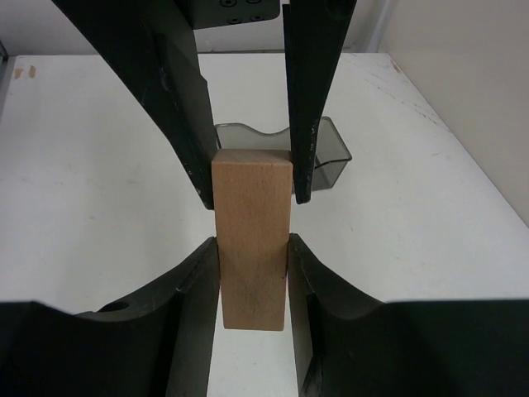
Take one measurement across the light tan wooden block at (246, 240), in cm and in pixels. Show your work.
Physical size ≈ 3.0 cm
Edges: (217, 240), (288, 240)
Size in the image = 288 - 217 = 71 px
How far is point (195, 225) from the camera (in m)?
0.388
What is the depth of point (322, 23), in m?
0.089
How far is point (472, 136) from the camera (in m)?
0.532
